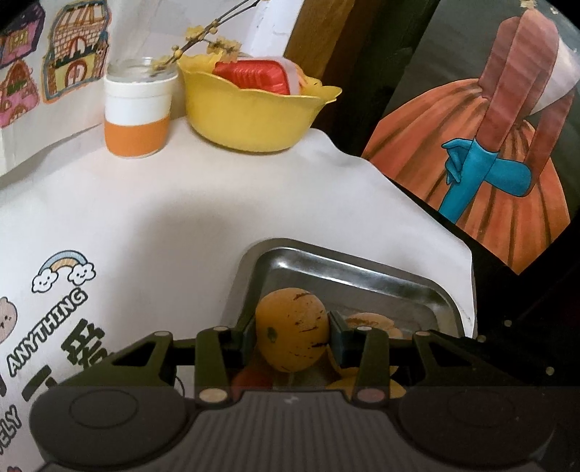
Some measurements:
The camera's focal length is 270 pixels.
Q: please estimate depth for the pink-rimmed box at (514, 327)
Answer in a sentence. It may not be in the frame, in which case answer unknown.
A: unknown
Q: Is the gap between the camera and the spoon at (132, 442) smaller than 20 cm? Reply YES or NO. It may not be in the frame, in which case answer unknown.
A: unknown
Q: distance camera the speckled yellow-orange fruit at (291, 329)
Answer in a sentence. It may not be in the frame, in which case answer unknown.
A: I'd estimate 13.1 cm.
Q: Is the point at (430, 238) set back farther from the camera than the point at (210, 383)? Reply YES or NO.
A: YES
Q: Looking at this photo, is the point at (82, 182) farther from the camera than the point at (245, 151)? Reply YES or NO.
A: NO
